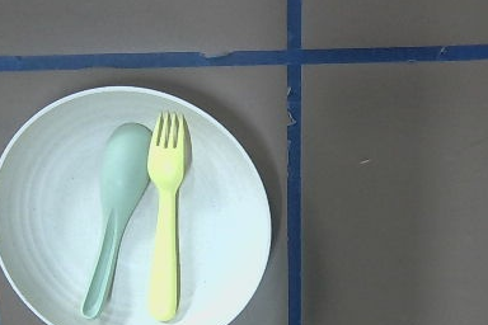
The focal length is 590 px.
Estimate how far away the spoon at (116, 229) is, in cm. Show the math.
Real size ≈ 13.2 cm
Endpoints: (107, 296), (131, 124)
Size in pixels = sqrt((131 - 107)^2 + (296 - 124)^2) = 174 px
Depth = focal length * real size / size in pixels = 590 * 13.2 / 174 = 44.8 cm
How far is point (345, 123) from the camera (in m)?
0.42
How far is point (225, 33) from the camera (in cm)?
40.1
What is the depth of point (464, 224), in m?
0.44
